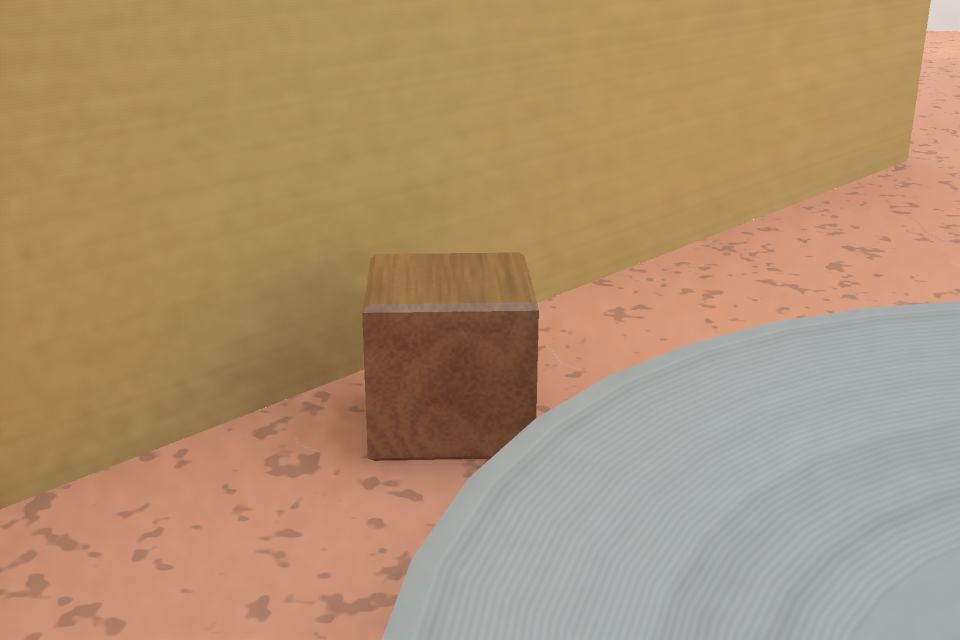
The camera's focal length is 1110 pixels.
- At what distance from the camera does the spot at pixel [518, 452] appear?
- Roughly 15.4 centimeters
- What depth would a depth sensor at the camera report for the cube near [448, 354]?
- Roughly 18.9 centimeters
- If I'm looking through this camera, how far away is the spot at pixel [246, 422]?
- Roughly 21.1 centimeters
- What depth would a depth sensor at the camera report for the spot at pixel [367, 394]?
- Roughly 19.1 centimeters
- Distance from the cube near [448, 354] to the spot at pixel [246, 422]?
- Roughly 4.7 centimeters
- Depth to the spot at pixel [315, 402], please.
- Roughly 22.0 centimeters
- Estimate how far from the lens the spot at pixel [201, 97] is.
- Roughly 18.9 centimeters
- Is the spot at pixel [389, 397] nearer than 36 centimeters to the camera or not? Reply YES or NO.
- YES
